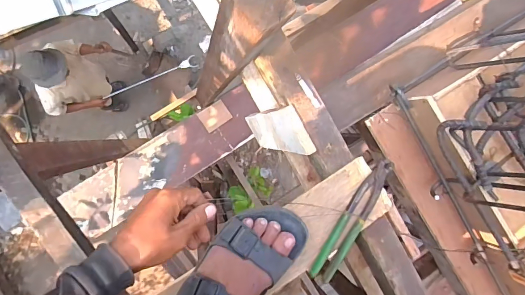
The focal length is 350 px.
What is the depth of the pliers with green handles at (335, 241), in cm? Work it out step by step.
Opposite edges: (387, 160), (318, 276)
Physical size ≈ 22.0 cm
Size in pixels = √((387 - 318)² + (276 - 160)²) = 135 px
Depth = focal length × physical size / size in pixels = 350 × 22.0 / 135 = 57.0 cm
